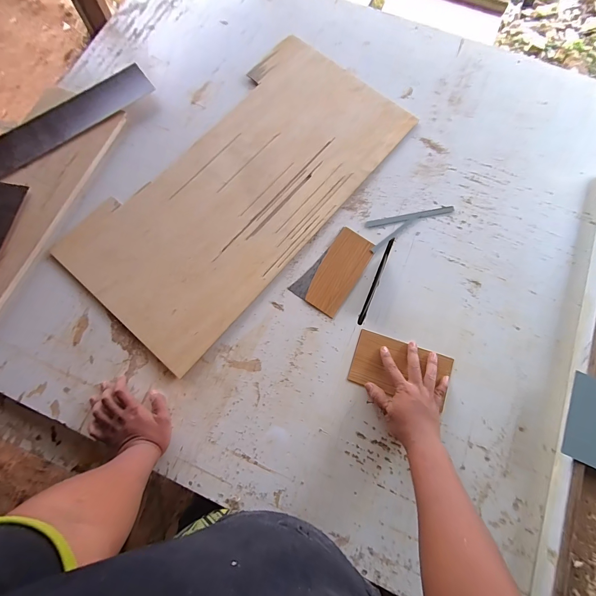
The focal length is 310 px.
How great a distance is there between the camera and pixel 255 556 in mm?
259

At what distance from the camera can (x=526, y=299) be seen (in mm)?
617

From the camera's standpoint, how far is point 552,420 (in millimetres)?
560

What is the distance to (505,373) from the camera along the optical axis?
22.99 inches

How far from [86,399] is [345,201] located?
641mm

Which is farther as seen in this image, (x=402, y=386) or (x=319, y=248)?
(x=319, y=248)

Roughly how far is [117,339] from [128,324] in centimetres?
3.5

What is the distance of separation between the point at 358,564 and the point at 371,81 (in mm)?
994

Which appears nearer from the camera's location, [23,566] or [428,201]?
[23,566]

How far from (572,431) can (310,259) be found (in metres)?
0.558

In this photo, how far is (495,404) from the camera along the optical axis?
0.568m

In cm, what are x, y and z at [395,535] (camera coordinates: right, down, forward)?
(16.5, 40.1, 52.0)

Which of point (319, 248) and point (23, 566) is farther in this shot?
point (319, 248)

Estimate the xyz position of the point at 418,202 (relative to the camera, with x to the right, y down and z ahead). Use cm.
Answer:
(26.3, -20.9, 67.0)

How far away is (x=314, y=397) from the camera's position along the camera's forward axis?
572mm

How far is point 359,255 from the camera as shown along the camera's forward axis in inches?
25.22

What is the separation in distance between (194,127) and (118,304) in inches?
17.51

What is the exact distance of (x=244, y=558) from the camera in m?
0.250

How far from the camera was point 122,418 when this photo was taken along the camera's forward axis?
52.7cm

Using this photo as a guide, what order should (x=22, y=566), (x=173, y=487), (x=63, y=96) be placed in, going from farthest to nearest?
(x=173, y=487), (x=63, y=96), (x=22, y=566)

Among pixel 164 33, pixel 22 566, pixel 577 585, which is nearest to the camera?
pixel 22 566

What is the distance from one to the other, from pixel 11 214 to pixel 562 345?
3.692ft

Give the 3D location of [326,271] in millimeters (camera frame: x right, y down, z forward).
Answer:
(58, -54, 633)
